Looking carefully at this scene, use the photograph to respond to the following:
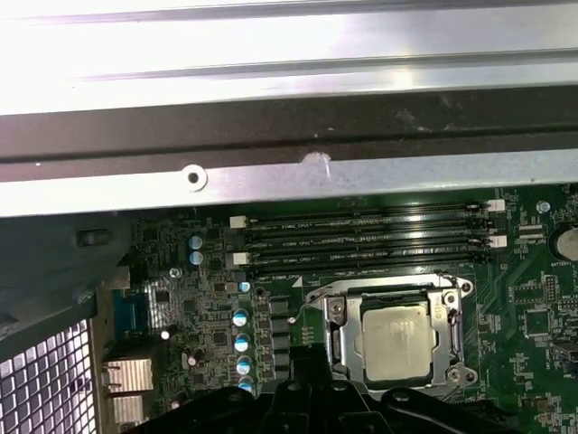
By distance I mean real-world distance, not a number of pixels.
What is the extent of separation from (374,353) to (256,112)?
185 mm

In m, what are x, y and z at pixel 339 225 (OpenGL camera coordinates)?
(0.031, -0.003, -0.215)

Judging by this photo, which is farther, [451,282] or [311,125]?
[451,282]

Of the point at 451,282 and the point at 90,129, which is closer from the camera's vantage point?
the point at 90,129

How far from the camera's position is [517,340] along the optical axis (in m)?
0.22

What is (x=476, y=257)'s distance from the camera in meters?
0.21

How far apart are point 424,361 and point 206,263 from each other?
14.2cm

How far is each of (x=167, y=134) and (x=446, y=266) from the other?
0.20 metres

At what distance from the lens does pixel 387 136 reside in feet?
0.22

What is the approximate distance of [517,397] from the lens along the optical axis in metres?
0.22

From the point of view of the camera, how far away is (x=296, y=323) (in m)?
0.22

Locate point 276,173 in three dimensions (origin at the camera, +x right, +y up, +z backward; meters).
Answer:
(-0.002, 0.009, -0.066)

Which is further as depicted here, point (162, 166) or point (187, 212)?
point (187, 212)

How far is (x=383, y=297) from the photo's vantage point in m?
0.21

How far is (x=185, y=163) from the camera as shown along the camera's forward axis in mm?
66

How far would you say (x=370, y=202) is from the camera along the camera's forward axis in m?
0.22

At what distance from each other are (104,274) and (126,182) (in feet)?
0.35
